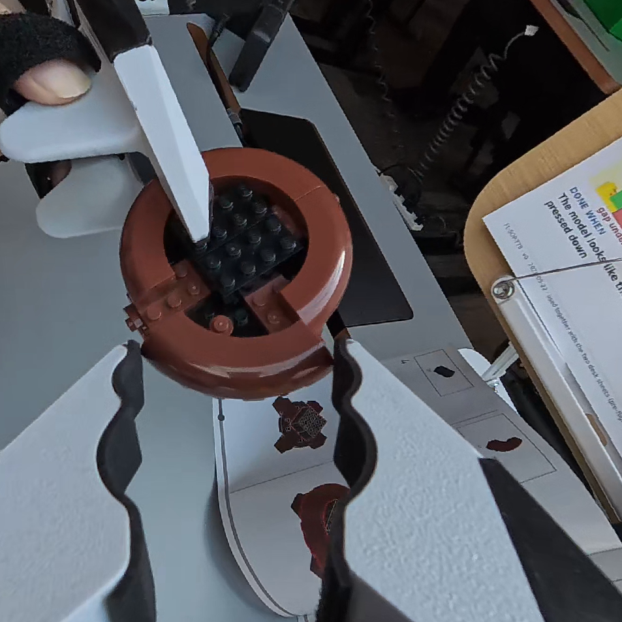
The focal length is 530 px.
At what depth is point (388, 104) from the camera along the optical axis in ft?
8.744

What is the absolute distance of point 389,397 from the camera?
0.360 feet

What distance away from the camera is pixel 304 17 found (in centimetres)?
267.0

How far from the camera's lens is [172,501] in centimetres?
29.1

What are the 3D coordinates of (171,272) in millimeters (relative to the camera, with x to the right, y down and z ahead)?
(-44, -10, 160)

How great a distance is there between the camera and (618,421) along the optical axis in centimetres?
31.1

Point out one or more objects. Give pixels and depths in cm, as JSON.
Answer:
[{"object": "round brown pot", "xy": [237, 278], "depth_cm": 17.1}]

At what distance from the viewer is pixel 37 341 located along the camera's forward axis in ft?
0.985

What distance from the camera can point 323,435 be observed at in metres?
0.333

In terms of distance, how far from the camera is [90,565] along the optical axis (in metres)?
0.065
